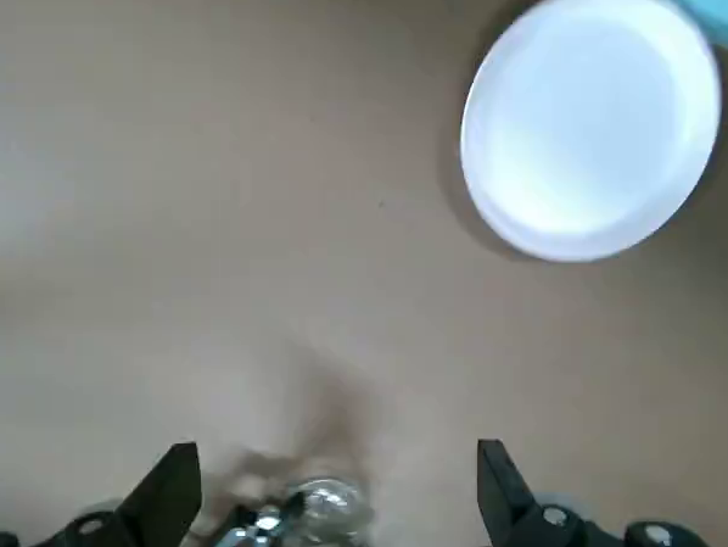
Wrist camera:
[request] I want to know how far pixel 410,37 is from the camera. Measure in inches.
[reply] 13 inches
[request] depth of the jar located at 324,512
Measure in inches.
[reply] 18 inches
[request] What is the depth value of pixel 726,148 (inches)?
[reply] 14 inches
[request] What's the distance to pixel 178,267 from the camera position (inches)?
[reply] 15 inches
[request] Distance of pixel 721,541 from camera < 46 inches?
[reply] yes
[request] How far does the camera sit from pixel 582,469 (inches)?
[reply] 18 inches
[request] How far apart, point to point, are pixel 343,475 and the jar located at 324,512 (inches)?
[reply] 2 inches
